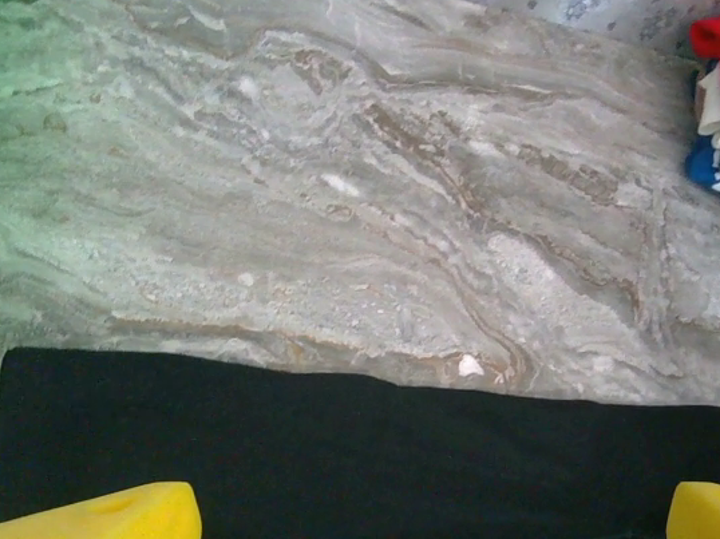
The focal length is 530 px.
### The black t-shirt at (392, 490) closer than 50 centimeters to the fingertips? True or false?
True

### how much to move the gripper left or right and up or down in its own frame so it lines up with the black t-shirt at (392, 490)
2.5 centimeters to the left, then 18.5 centimeters down

